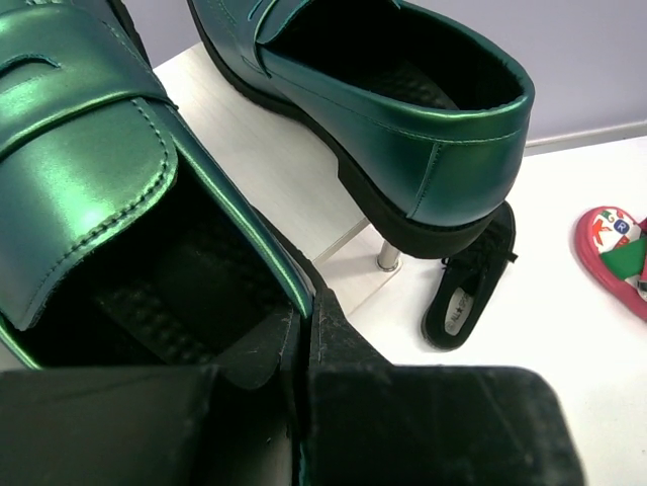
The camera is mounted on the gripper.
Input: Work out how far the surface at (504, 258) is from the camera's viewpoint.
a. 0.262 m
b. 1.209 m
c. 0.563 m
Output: c.
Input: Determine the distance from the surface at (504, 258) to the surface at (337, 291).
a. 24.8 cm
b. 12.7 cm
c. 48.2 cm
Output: a.
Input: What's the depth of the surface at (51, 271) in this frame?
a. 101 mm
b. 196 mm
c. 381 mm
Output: a.
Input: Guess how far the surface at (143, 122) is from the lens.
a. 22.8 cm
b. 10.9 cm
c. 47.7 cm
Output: b.
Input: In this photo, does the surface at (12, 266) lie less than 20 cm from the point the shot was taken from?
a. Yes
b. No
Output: a.
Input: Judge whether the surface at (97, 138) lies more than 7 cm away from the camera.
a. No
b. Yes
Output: b.
